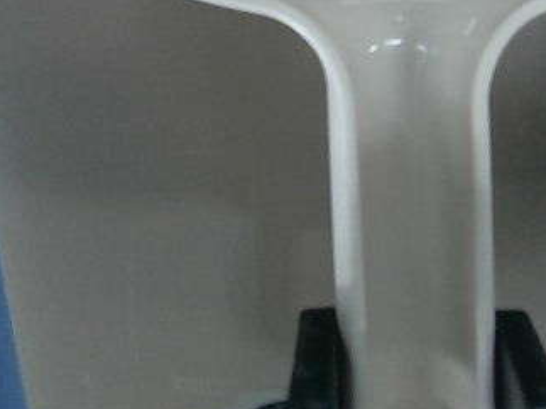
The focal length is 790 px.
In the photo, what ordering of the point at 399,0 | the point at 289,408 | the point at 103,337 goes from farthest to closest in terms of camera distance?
the point at 103,337, the point at 399,0, the point at 289,408

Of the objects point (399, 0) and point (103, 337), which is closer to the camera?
point (399, 0)

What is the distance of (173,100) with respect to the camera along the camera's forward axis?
218mm

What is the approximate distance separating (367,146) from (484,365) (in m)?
0.047

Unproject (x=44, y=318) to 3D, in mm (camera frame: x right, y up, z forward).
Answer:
(-65, -32, 237)

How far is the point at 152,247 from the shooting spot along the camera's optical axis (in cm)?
23.0

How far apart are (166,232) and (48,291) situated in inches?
1.49

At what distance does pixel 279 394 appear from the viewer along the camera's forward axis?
0.395 feet

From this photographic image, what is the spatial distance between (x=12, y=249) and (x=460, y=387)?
0.449 feet

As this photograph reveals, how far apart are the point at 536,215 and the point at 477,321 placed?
0.089 meters

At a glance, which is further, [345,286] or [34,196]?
[34,196]

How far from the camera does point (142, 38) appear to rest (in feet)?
0.701

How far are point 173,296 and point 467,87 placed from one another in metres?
0.120

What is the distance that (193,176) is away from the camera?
224mm

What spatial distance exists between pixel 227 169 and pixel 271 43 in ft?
0.123

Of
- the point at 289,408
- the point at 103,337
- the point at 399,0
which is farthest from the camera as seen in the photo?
the point at 103,337

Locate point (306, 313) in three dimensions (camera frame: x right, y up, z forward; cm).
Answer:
(0.7, -2.1, 15.2)

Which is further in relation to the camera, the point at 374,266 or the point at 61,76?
the point at 61,76

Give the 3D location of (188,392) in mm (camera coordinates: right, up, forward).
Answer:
(-25, -56, 243)

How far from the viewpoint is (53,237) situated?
0.755ft

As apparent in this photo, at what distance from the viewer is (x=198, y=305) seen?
0.770 ft

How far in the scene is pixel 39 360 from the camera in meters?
0.241

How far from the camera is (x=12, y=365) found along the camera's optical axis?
0.241 metres
